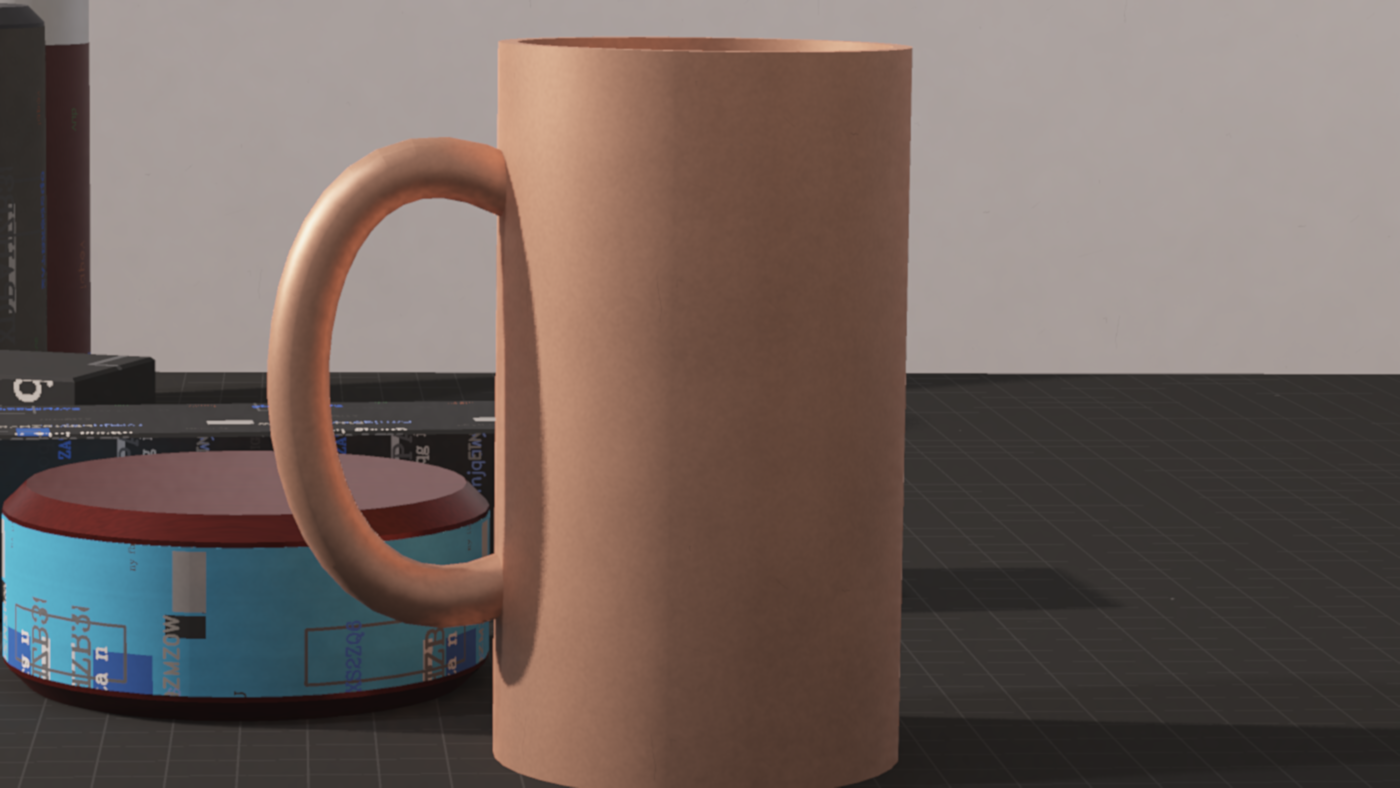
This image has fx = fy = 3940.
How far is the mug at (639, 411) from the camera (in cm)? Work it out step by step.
Real size ~ 10.0 cm
Opposite edges: (268, 404), (904, 417)
Size in the image = sqrt((904 - 268)**2 + (417 - 404)**2) = 636 px
Depth = focal length * real size / size in the image = 3940 * 10.0 / 636 = 61.9 cm
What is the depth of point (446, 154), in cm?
61.6
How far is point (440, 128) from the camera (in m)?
3.29
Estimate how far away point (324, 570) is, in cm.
65.5
